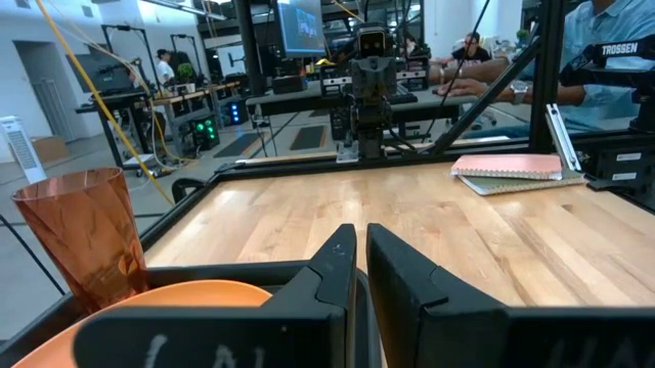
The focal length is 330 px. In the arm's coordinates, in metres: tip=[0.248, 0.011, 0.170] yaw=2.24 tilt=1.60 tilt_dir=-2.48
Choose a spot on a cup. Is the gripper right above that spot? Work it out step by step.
Cup: at (74, 205)
Going straight down, the gripper lands: below the picture
Offset right in the picture: about -0.255 m
Offset up in the picture: about 0.186 m
Picture right, in the arm's axes = (cos(yaw), sin(yaw)) = (cos(2.24), sin(2.24)) = (-0.620, 0.784)
Picture up, in the arm's axes = (-sin(yaw), cos(yaw)) = (-0.784, -0.620)
Move = offset right * picture right + offset up * picture up = -0.255 * (-0.620, 0.784) + 0.186 * (-0.784, -0.620) = (0.012, -0.315) m
Target = tip + move = (0.248, 0.011) + (0.012, -0.315) = (0.260, -0.304) m
Distance to move = sqrt(0.012^2 + (-0.315)^2) = 0.315 m
Lined up (within 0.02 m)? 0.315 >= 0.02, so no
